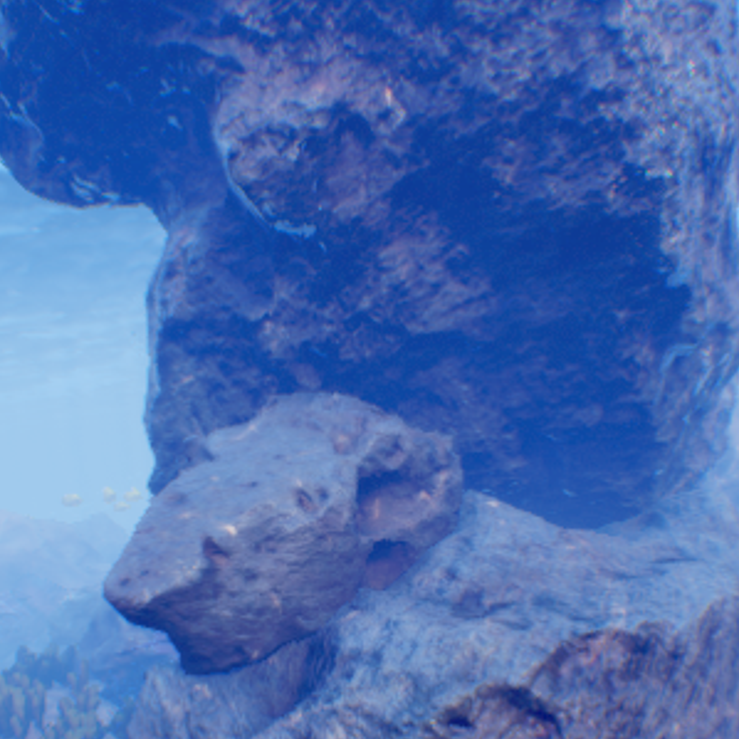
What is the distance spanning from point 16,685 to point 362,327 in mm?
8510

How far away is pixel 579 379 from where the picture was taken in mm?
8903

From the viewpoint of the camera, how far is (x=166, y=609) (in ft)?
20.6

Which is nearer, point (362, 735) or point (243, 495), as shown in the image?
point (362, 735)

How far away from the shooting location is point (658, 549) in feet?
27.7

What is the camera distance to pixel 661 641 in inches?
243

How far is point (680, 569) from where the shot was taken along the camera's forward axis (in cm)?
769

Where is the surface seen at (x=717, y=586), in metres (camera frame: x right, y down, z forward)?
(3.18, 2.02, 7.12)

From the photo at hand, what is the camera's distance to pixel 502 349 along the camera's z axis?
8930mm

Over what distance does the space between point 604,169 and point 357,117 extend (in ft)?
7.36

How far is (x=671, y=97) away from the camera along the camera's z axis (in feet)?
24.8

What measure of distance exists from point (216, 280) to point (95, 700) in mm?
6679

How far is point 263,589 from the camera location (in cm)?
678

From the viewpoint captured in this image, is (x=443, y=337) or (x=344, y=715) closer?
(x=344, y=715)

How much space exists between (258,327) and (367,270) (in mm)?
1333

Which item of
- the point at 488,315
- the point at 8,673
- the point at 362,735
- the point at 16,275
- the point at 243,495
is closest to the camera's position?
the point at 362,735

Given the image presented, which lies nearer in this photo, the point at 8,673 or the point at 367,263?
the point at 367,263

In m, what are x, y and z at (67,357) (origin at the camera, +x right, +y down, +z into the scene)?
(-18.32, -0.40, 48.18)

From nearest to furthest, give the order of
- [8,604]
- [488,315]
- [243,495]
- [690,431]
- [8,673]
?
[243,495] < [488,315] < [690,431] < [8,673] < [8,604]

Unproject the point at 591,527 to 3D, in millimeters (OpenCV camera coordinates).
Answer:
(2946, 2167, 10451)

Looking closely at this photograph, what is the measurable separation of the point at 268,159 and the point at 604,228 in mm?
3114

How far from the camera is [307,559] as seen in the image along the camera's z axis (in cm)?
706

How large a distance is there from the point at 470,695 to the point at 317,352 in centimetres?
447
